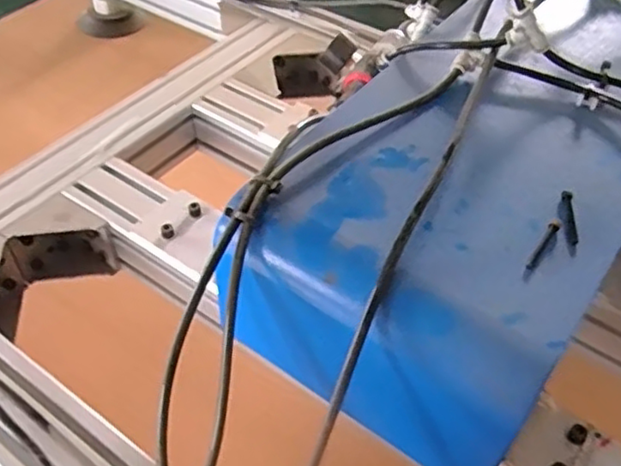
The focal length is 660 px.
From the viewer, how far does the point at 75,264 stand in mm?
715

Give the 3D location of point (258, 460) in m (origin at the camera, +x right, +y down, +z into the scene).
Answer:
(-0.065, 0.283, 0.824)

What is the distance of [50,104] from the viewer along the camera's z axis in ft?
3.778

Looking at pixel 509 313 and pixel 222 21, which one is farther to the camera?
pixel 222 21

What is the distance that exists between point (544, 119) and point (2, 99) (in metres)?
0.925

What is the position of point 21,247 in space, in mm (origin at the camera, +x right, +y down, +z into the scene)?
(-295, 15, 673)

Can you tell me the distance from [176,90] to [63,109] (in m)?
0.405

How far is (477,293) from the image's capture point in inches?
16.52

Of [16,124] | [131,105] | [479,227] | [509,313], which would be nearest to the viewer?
[509,313]

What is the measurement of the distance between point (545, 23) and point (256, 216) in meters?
0.437

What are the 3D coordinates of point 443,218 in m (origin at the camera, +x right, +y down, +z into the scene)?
(0.095, -0.010, 0.470)

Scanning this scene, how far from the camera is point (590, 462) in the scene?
50.7 centimetres

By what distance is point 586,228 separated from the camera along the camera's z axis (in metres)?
0.460

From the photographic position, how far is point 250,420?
0.824 m

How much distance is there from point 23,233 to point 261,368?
32.4cm

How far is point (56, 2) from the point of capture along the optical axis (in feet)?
4.260

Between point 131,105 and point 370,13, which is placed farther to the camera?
point 370,13

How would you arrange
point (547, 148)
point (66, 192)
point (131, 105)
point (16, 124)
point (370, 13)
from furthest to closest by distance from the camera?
point (16, 124)
point (370, 13)
point (131, 105)
point (66, 192)
point (547, 148)

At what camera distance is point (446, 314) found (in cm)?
41.2

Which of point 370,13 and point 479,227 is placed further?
point 370,13

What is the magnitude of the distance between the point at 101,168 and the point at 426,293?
44.9 centimetres

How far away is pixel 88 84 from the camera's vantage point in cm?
117.7

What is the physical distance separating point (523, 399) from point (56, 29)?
3.871 feet
